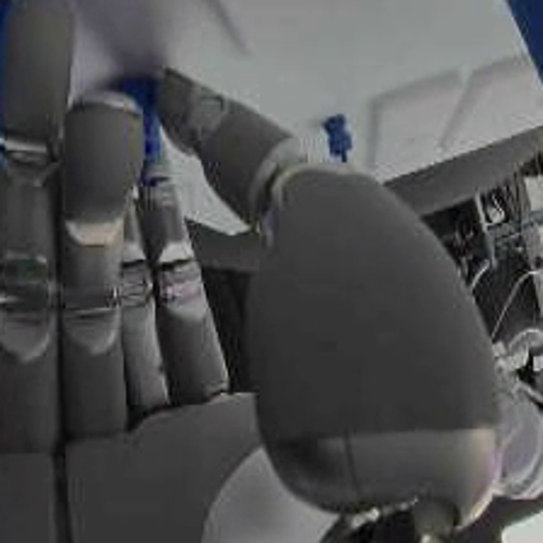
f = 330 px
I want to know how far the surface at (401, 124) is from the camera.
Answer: Approx. 7 in
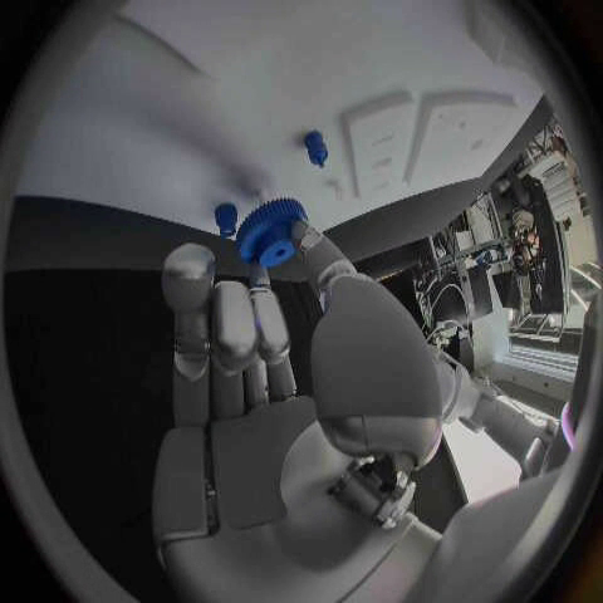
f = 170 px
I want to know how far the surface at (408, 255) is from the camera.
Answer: Approx. 45 in
